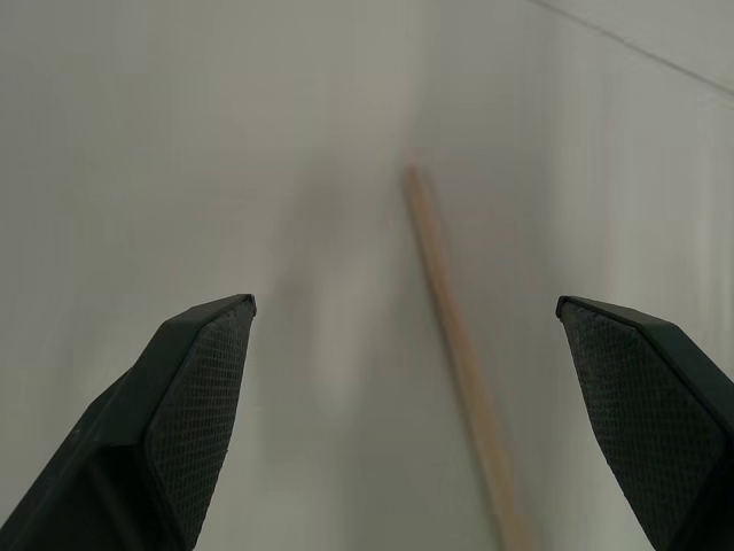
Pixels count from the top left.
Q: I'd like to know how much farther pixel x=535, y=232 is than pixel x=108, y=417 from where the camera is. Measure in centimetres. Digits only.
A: 9.0
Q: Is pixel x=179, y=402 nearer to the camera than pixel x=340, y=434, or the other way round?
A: pixel x=179, y=402
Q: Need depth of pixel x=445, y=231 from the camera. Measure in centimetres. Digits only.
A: 14.4
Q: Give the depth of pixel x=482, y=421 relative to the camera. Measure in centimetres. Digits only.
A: 13.4
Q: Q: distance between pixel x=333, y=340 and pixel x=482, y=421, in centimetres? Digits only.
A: 5.0
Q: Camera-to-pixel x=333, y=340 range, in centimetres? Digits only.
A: 13.2
